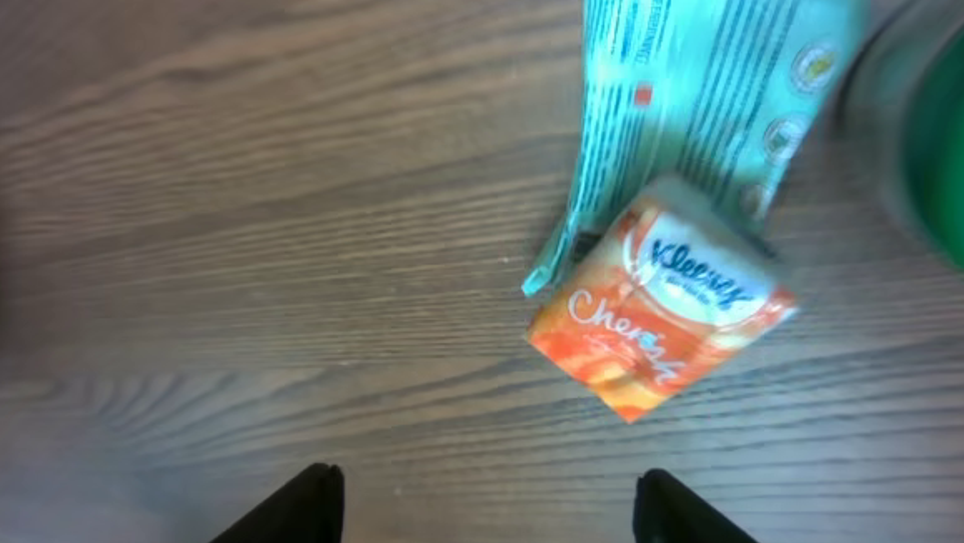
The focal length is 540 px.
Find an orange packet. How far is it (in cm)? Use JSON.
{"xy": [673, 295], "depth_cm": 15.4}
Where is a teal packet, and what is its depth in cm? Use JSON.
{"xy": [715, 70], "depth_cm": 15.0}
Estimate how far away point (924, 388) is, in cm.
18.9
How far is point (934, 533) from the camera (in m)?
0.209
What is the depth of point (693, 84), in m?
0.154
